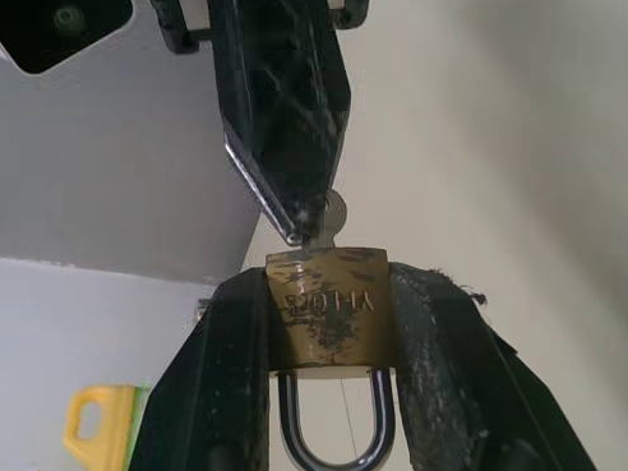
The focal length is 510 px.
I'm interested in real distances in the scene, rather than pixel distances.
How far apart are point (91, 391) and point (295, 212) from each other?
1.873 feet

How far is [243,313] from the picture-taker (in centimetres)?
7.7

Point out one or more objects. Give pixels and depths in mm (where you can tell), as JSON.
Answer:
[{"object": "key", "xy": [329, 218], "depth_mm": 104}, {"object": "padlock", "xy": [331, 317], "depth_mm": 86}, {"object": "shackle", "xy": [336, 435]}]

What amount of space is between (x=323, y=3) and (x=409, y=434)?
0.086m

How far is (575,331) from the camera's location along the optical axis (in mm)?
193

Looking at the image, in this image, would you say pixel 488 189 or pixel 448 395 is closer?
pixel 448 395

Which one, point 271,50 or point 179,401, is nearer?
point 179,401

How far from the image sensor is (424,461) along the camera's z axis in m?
0.077

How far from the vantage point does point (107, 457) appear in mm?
524

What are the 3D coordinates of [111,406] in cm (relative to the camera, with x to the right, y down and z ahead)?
(-23.0, 19.5, 55.5)

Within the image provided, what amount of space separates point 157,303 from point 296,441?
745 millimetres

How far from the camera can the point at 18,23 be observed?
0.128 m

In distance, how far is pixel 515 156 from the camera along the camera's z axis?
0.777 feet

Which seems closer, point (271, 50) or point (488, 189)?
point (271, 50)

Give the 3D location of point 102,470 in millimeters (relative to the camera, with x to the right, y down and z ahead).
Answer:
(-224, 251, 518)

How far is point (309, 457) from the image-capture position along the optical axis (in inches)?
3.56

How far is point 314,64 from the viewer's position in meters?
0.100
